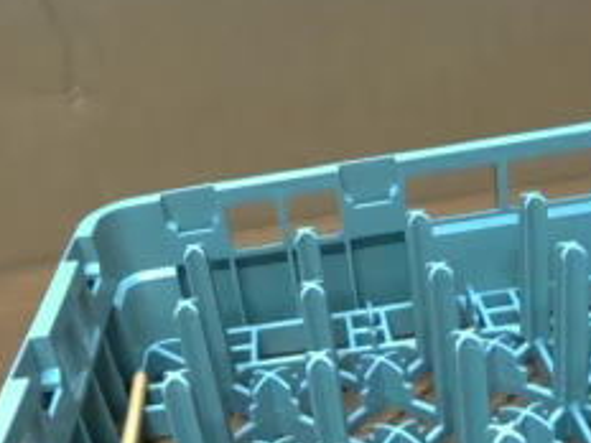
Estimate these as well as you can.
Determine the distance from the spot at pixel [54, 383] to the spot at pixel [258, 314]. Answer in inches. -> roughly 6.3 inches
How far do you reckon the spot at pixel [161, 98] is from the spot at pixel [238, 400] (inches)? -> roughly 10.4 inches
What distance separates the spot at pixel [309, 34] from the camera (inches)? -> roughly 23.0 inches
How far away from the viewer does the spot at pixel [238, 400] sit (inches)? -> roughly 16.4 inches
Depth reading at the spot at pixel [258, 314] (inches)? -> roughly 18.2 inches
The spot at pixel [337, 319] from the spot at pixel [342, 108], distance (inches)? -> roughly 8.0 inches
